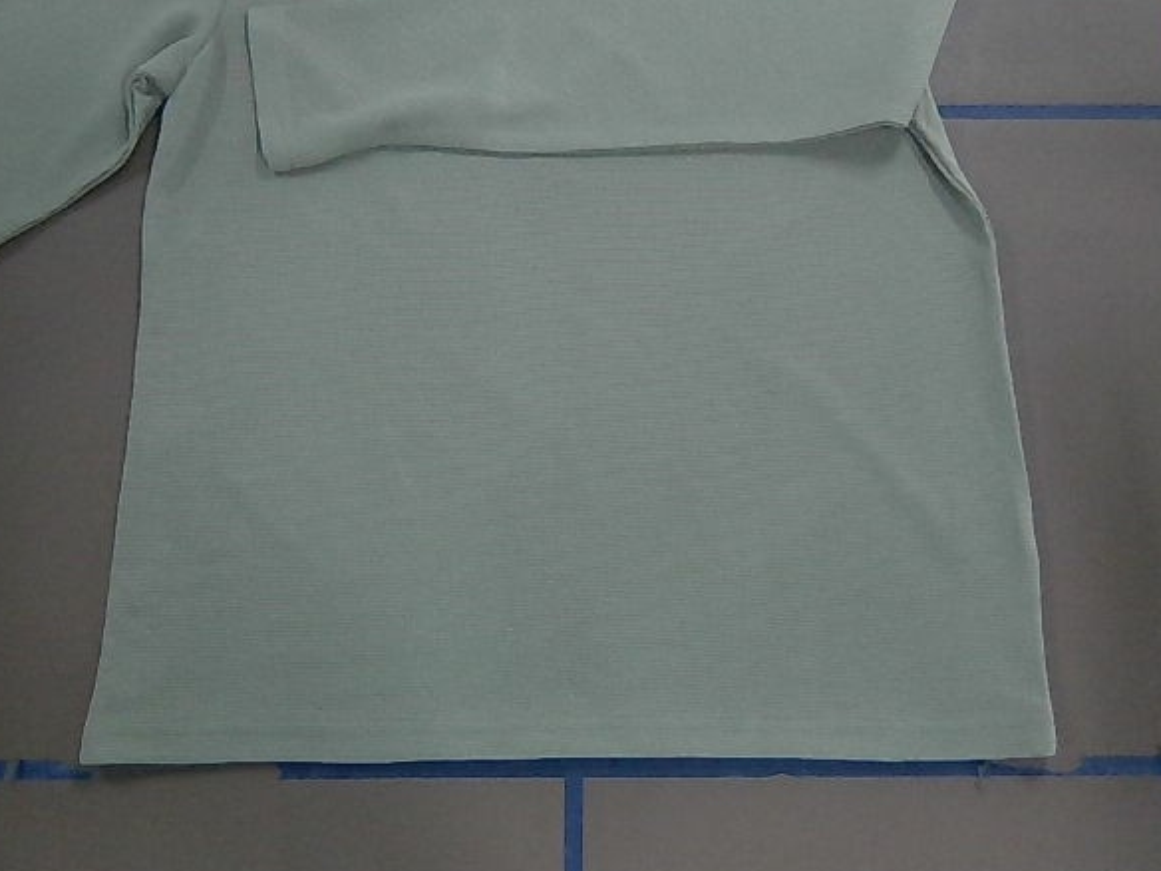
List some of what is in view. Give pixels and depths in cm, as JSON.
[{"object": "olive green long-sleeve shirt", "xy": [692, 138], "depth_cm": 88.8}]
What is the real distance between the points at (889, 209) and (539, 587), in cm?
31.9
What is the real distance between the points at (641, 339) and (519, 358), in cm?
7.4
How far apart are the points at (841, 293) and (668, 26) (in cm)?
21.3
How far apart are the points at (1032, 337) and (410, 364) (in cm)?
37.8
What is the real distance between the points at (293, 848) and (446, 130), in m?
0.427
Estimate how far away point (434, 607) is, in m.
0.788
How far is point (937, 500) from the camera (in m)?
0.805
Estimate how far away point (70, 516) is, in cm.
80.0
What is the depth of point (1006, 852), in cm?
74.2
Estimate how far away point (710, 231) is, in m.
0.869
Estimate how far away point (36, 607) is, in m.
0.787
